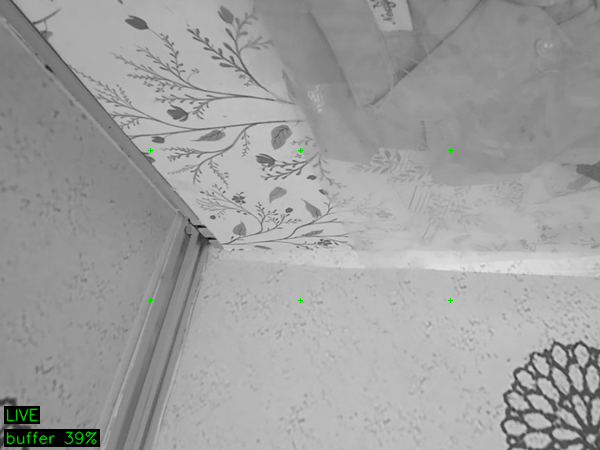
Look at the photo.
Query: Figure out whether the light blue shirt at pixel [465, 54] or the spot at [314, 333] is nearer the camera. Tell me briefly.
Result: The light blue shirt at pixel [465, 54], by the look of it.
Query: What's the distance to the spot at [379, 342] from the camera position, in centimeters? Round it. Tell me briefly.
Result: Maybe 48 cm.
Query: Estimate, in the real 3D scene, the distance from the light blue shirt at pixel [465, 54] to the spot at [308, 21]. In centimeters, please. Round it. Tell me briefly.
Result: Close to 9 cm.
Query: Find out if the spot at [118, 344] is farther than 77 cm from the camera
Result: no
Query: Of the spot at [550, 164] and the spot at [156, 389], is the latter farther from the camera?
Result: yes
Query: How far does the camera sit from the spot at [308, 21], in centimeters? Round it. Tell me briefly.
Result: Looks like 22 cm.
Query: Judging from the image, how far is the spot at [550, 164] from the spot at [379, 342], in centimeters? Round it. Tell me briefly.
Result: It comes to 27 cm.
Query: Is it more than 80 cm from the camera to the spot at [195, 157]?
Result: no
